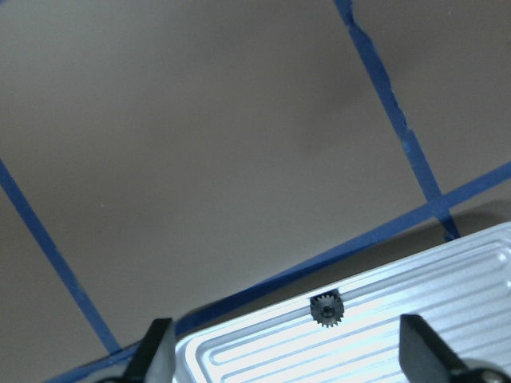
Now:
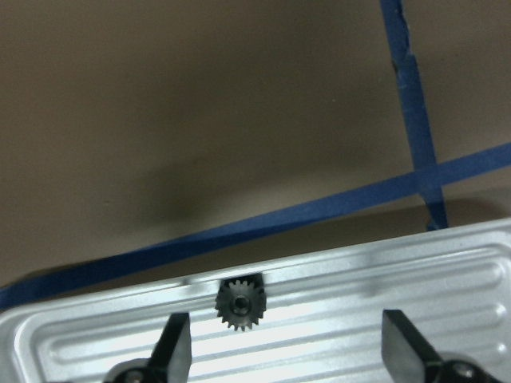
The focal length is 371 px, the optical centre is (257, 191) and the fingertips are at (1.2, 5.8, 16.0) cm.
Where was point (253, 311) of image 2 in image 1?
[336, 313]
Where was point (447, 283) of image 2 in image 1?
[466, 272]
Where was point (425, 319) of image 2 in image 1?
[456, 299]
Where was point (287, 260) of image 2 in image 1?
[352, 278]
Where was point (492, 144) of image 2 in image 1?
[479, 174]
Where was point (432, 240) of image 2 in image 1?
[449, 247]
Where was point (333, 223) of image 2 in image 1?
[378, 246]
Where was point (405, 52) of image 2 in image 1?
[405, 128]
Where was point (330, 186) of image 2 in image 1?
[371, 223]
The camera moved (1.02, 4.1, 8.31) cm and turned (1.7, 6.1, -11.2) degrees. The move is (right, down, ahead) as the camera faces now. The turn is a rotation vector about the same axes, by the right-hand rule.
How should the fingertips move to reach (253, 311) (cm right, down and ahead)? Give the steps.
Match in image 1: (336, 313)
Lens distortion: small
Corrected for the turn = (336, 313) rotated by (-1.7, -6.1, 11.2) degrees = (270, 333)
Disparity in y = 333 − 311 = 22 px
Pixels from centre = 333 − 191 = 142 px
Depth = (focal length × move down − pixels from centre × move ahead) ÷ disparity = (371 × 4.1 − 142 × 8.31) ÷ 22 = (1521.1 − 1180.02) ÷ 22 = 341.08 ÷ 22 = 15.5 cm
Right of the camera = (x − centre x) × depth ÷ focal length = (253 − 257) × 15.5 ÷ 371 = -0.2 cm
Down from the camera = (y − centre y) × depth ÷ focal length = (311 − 191) × 15.5 ÷ 371 = 5.0 cm
Offset = (right, down, depth) − fingertips = (-0.2, 5.0, 15.5) − (1.2, 5.8, 16.0) = (-1.4, -0.8, -0.5) cm
Is that point where the fingertips would close? yes
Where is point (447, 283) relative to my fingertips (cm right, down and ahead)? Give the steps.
Match in image 1: (466, 272)
Lens distortion: small
Corrected for the turn = (466, 272) rotated by (-1.7, -6.1, 11.2) degrees = (399, 313)
Disparity in x = 399 − 447 = -48 px
Pixels from centre = 399 − 257 = 142 px
Depth = (focal length × move right − pixels from centre × move ahead) ÷ disparity = (371 × 1.02 − 142 × 8.31) ÷ (-48) = (378.42 − 1180.02) ÷ (-48) = -801.6 ÷ (-48) = 16.7 cm
Right of the camera = (x − centre x) × depth ÷ focal length = (447 − 257) × 16.7 ÷ 371 = 8.6 cm
Down from the camera = (y − centre y) × depth ÷ focal length = (283 − 191) × 16.7 ÷ 371 = 4.1 cm
Offset = (right, down, depth) − fingertips = (8.6, 4.1, 16.7) − (1.2, 5.8, 16.0) = (7.4, -1.7, 0.7) cm
Is that point where the fingertips would close? no
